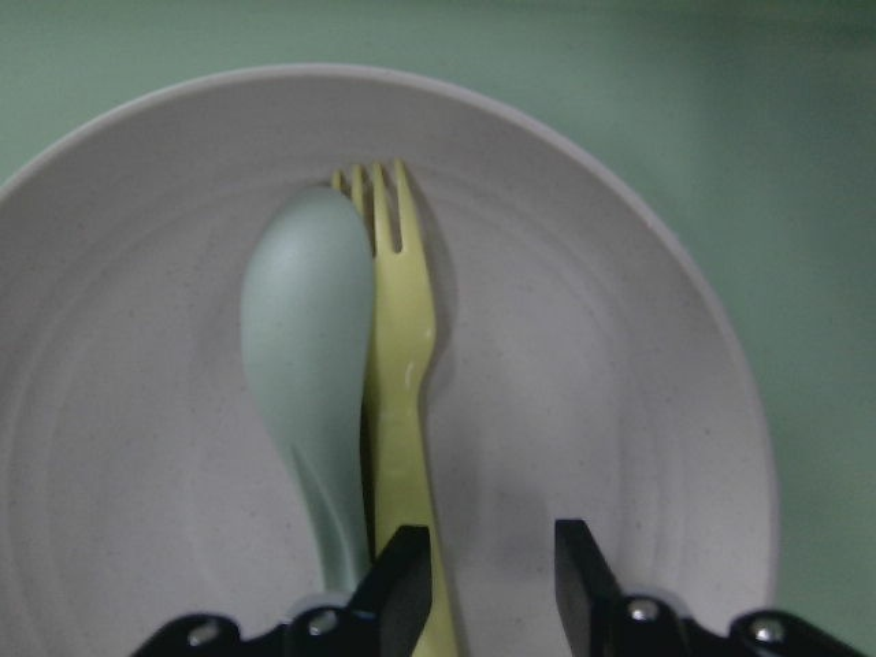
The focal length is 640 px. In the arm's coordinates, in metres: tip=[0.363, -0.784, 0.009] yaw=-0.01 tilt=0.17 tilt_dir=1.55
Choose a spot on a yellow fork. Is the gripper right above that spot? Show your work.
Yellow fork: pixel (403, 334)
Where the gripper would land: (487, 554)
Offset right in the picture ≈ -0.020 m
Offset up in the picture ≈ 0.057 m
Picture right, in the arm's axes = (cos(yaw), sin(yaw)) = (cos(-0.01), sin(-0.01)) = (1.000, -0.010)
Picture up, in the arm's axes = (-sin(yaw), cos(yaw)) = (0.010, 1.000)
Move = offset right · picture right + offset up · picture up = -0.020 · (1.000, -0.010) + 0.057 · (0.010, 1.000) = (-0.019, 0.057) m
Target = tip + move = (0.363, -0.784) + (-0.019, 0.057) = (0.344, -0.727) m
Length of the move = √((-0.019)² + 0.057²) = 0.060 m
Lined up (within 0.02 m)? 0.060 ≥ 0.02, so no
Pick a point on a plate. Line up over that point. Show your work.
Plate: pixel (591, 393)
Where the gripper would land: (487, 554)
Offset right in the picture ≈ 0.028 m
Offset up in the picture ≈ 0.041 m
Picture right, in the arm's axes = (cos(yaw), sin(yaw)) = (cos(-0.01), sin(-0.01)) = (1.000, -0.010)
Picture up, in the arm's axes = (-sin(yaw), cos(yaw)) = (0.010, 1.000)
Move = offset right · picture right + offset up · picture up = 0.028 · (1.000, -0.010) + 0.041 · (0.010, 1.000) = (0.028, 0.041) m
Target = tip + move = (0.363, -0.784) + (0.028, 0.041) = (0.391, -0.743) m
Length of the move = √(0.028² + 0.041²) = 0.050 m
Already lined up (within 0.02 m)? 0.050 ≥ 0.02, so no
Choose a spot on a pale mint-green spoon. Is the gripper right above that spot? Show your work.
Pale mint-green spoon: pixel (308, 284)
Where the gripper would land: (487, 554)
Offset right in the picture ≈ -0.042 m
Offset up in the picture ≈ 0.069 m
Picture right, in the arm's axes = (cos(yaw), sin(yaw)) = (cos(-0.01), sin(-0.01)) = (1.000, -0.010)
Picture up, in the arm's axes = (-sin(yaw), cos(yaw)) = (0.010, 1.000)
Move = offset right · picture right + offset up · picture up = -0.042 · (1.000, -0.010) + 0.069 · (0.010, 1.000) = (-0.041, 0.069) m
Target = tip + move = (0.363, -0.784) + (-0.041, 0.069) = (0.322, -0.715) m
Length of the move = √((-0.041)² + 0.069²) = 0.080 m
Lined up (within 0.02 m)? 0.080 ≥ 0.02, so no
